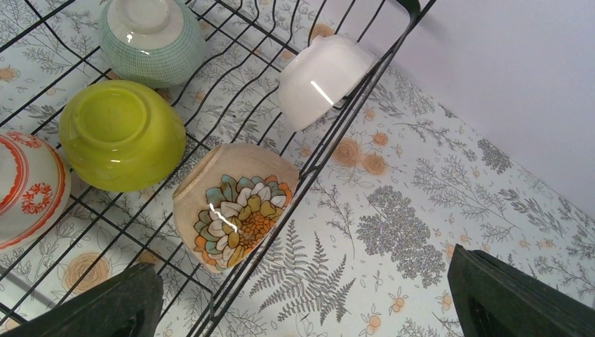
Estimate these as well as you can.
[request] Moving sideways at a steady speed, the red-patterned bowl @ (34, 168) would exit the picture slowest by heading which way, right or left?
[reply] right
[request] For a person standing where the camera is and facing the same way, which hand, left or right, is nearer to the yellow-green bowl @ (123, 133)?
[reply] left
